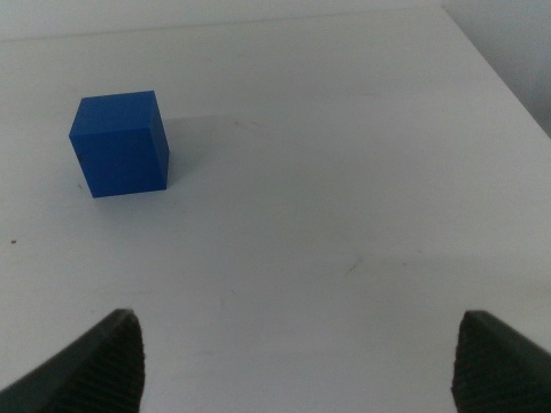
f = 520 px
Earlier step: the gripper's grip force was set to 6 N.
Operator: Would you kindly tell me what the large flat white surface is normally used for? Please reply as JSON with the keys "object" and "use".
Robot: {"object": "flat white surface, likely a tabletop", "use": "placing and supporting objects"}
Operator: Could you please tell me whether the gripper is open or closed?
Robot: It is open.
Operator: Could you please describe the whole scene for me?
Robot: A single blue cube rests on a plain white surface, towards the upper left of the view. The surface has a few small specks and marks on it, and the dark tips of the gripper's two fingers show at the lower left and lower right.
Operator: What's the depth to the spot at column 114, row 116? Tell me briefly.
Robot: 347 millimetres, roughly.
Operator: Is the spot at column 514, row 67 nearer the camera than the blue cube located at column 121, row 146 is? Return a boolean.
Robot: false
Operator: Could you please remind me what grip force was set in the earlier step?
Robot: The grip force was set to 6 N.
